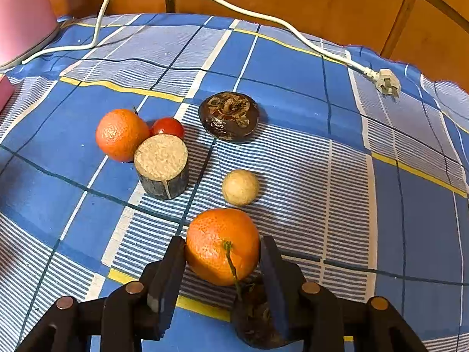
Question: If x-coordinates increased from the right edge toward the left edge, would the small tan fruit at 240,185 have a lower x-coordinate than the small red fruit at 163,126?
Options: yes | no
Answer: yes

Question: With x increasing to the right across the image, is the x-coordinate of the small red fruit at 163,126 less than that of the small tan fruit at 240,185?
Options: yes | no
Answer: yes

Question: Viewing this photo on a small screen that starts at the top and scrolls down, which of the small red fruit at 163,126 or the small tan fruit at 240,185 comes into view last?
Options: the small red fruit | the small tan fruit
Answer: the small tan fruit

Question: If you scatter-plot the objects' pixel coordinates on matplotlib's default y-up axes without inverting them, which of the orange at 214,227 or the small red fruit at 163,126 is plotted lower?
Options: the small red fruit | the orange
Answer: the small red fruit

